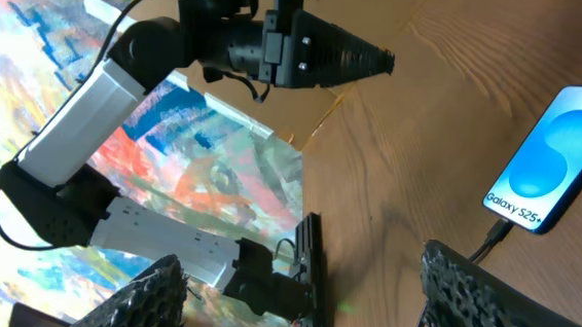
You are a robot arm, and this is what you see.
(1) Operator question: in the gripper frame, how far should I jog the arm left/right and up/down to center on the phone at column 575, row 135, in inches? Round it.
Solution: 11 to the right and 2 down
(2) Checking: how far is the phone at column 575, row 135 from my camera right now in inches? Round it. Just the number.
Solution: 13
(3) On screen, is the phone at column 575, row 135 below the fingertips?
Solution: no
